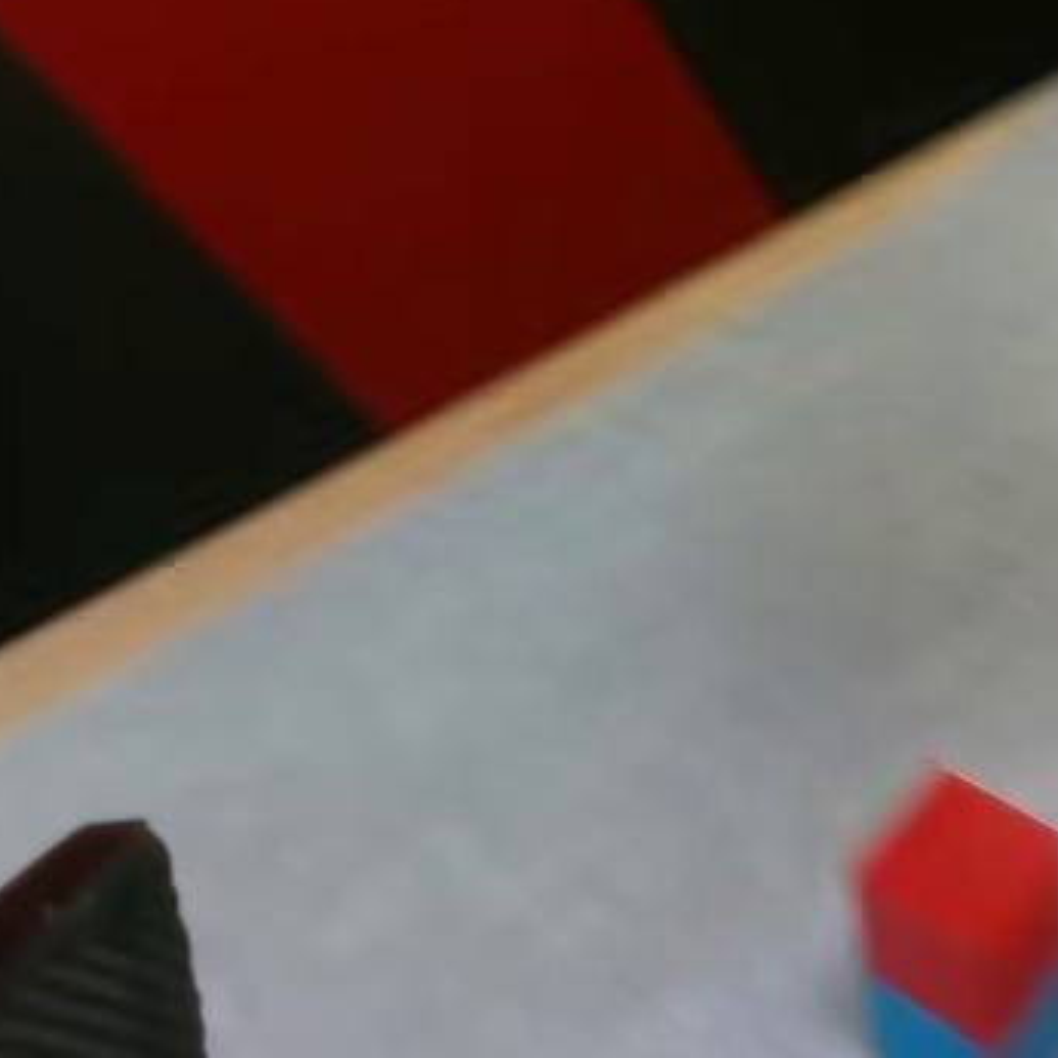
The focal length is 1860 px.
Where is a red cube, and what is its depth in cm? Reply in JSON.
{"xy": [964, 890], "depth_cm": 43.9}
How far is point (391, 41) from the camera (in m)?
1.024
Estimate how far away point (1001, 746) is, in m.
0.575
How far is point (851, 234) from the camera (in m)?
0.822
